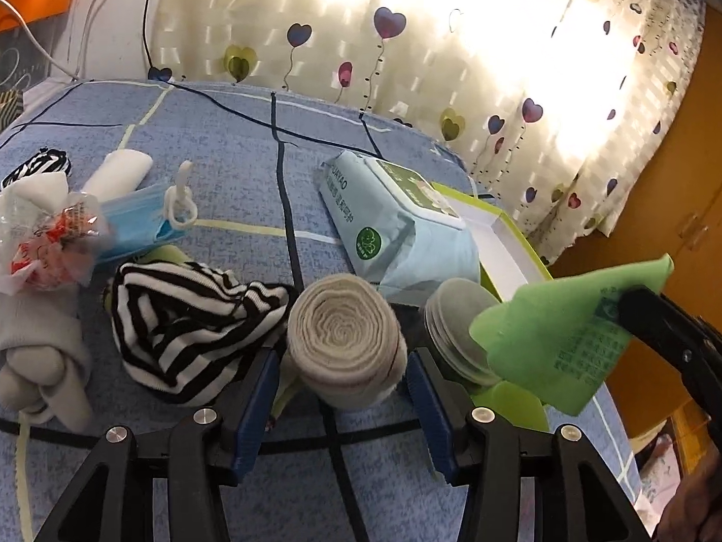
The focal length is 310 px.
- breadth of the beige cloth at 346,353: 0.050 m.
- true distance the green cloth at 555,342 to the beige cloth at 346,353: 0.086 m.
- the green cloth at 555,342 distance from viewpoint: 0.104 m.
